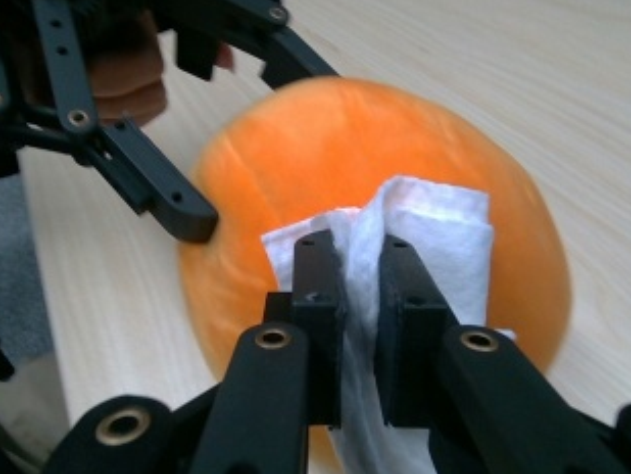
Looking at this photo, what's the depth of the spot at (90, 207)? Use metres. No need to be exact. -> 0.31 metres.
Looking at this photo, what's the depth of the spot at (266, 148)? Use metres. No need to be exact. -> 0.12 metres.
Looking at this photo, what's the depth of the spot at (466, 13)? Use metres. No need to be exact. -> 0.43 metres.
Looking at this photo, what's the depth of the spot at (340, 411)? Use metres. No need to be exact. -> 0.08 metres.
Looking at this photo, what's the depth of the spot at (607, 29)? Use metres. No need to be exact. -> 0.38 metres.
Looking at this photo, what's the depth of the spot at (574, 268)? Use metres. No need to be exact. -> 0.23 metres.
